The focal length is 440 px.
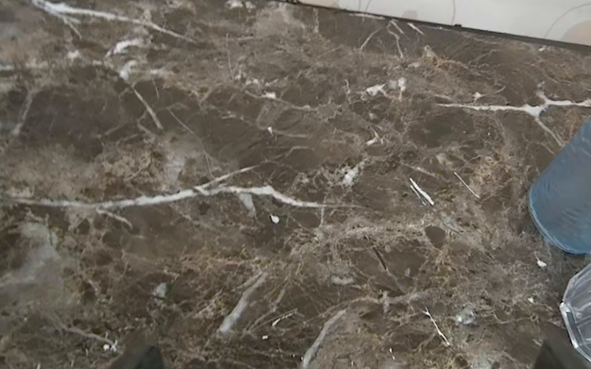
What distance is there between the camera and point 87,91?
0.36m

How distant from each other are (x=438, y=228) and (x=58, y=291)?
0.836ft

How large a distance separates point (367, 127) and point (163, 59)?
181 millimetres

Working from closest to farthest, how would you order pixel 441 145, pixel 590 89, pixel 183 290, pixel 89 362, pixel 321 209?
1. pixel 89 362
2. pixel 183 290
3. pixel 321 209
4. pixel 441 145
5. pixel 590 89

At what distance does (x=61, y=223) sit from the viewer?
31.1 centimetres

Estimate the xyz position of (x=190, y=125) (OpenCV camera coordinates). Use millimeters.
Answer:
(-79, -45, 355)

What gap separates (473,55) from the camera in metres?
0.44

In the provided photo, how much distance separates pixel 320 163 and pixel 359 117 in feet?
0.19

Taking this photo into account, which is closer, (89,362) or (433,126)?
(89,362)

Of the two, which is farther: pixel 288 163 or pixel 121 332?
pixel 288 163

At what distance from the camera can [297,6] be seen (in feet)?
1.43

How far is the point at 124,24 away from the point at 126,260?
0.20 meters

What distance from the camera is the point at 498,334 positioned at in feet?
1.02

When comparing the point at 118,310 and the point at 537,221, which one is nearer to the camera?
the point at 118,310

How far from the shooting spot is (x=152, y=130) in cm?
35.0

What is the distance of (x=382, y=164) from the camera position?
0.36 metres

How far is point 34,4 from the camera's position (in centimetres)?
39.1

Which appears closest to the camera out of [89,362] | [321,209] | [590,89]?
[89,362]

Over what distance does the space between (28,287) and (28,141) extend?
0.10 meters

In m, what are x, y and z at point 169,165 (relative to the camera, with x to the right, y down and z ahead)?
(-0.089, -0.015, 0.339)

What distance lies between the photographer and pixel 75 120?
0.35 meters

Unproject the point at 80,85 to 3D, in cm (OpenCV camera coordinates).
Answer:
(-16.4, -7.4, 36.0)

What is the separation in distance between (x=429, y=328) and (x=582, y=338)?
109mm
